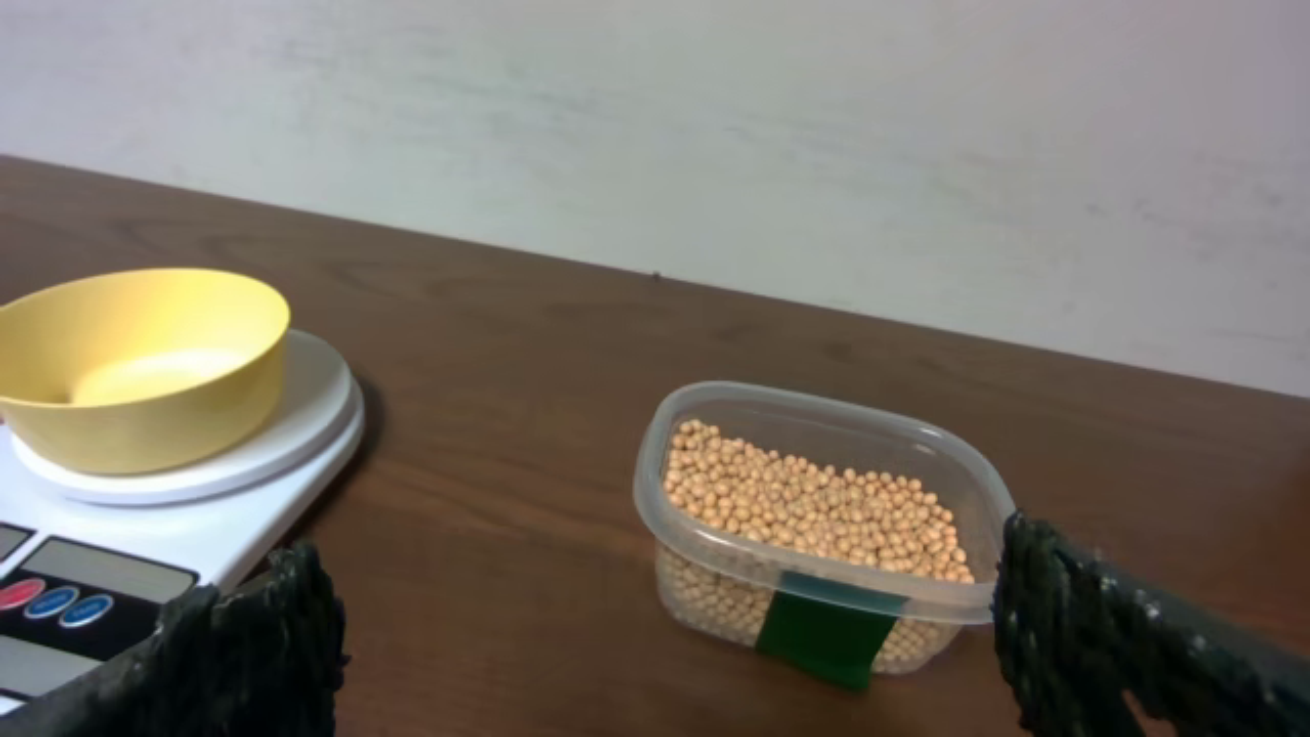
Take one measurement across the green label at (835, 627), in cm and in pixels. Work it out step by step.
Actual span ≈ 4.7 cm
Endpoints: (770, 603), (881, 645)
Apparent span = √((881 - 770)² + (645 - 603)²) = 119 px
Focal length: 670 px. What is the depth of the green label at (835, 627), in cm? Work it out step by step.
Distance from the camera = focal length × actual span / apparent span = 670 × 4.7 / 119 = 26.5 cm
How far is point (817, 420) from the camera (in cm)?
32.9
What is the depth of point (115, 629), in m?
0.237
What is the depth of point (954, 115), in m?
0.520
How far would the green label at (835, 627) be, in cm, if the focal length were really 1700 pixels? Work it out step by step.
Distance from the camera = focal length × actual span / apparent span = 1700 × 4.7 / 119 = 67.1 cm
